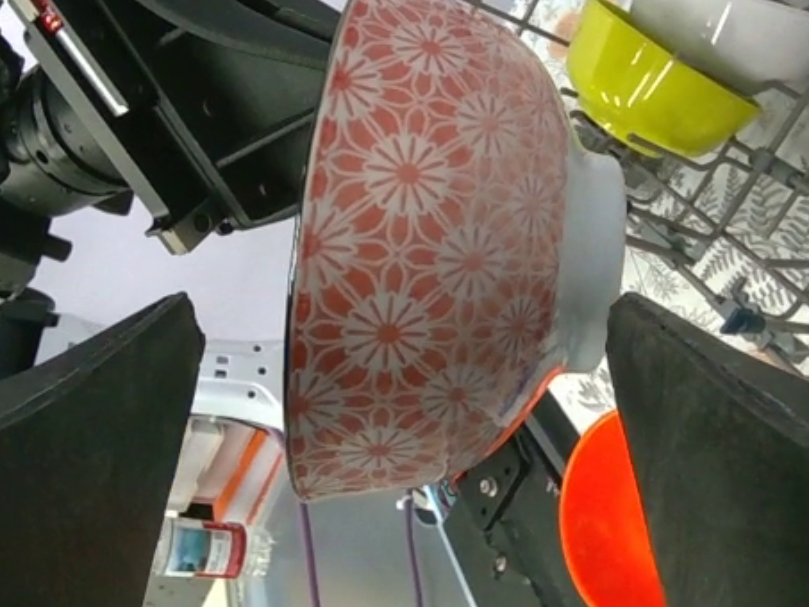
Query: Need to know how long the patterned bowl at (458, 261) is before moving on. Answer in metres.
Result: 0.09
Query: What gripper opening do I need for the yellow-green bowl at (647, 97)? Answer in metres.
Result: 0.05
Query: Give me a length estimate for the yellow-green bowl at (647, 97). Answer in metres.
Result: 0.09
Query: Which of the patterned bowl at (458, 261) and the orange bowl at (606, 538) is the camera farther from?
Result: orange bowl
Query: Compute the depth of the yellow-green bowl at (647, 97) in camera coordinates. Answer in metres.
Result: 0.38
